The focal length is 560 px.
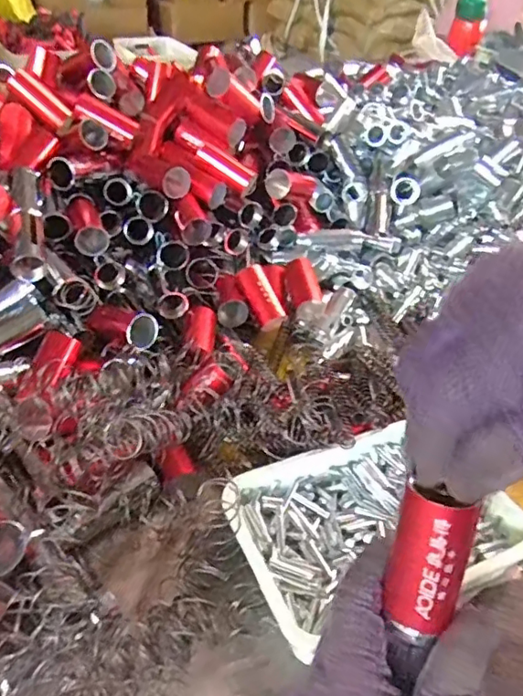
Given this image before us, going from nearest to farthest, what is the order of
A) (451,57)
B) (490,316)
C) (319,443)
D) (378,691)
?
(490,316) < (378,691) < (319,443) < (451,57)

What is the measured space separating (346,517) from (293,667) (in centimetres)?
10.9

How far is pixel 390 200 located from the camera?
66.2 cm

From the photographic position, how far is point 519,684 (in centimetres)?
31.8

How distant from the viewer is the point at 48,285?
1.580 feet

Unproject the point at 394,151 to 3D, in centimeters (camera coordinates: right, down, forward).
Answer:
(16.5, -24.4, 69.1)

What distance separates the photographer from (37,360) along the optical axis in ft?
1.482

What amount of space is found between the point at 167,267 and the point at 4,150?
0.674 feet

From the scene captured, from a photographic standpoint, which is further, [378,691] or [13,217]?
[13,217]

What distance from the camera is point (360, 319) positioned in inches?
22.48

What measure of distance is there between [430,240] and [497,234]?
0.249 feet

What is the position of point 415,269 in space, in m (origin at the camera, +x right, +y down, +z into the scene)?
(0.166, -0.084, 0.600)

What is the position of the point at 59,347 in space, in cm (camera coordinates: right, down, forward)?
(-16.5, 0.0, 45.6)

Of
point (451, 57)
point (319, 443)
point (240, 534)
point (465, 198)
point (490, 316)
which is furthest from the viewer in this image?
point (451, 57)

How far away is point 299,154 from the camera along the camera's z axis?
27.43 inches

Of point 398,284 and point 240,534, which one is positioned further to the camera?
point 398,284

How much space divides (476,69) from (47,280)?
97.0 cm

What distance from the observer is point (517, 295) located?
0.176 meters

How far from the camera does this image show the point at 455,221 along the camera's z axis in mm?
642

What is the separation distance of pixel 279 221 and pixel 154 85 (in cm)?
21.3

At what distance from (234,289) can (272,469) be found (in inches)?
8.69

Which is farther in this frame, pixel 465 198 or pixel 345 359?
pixel 465 198

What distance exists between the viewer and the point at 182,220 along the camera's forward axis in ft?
1.805
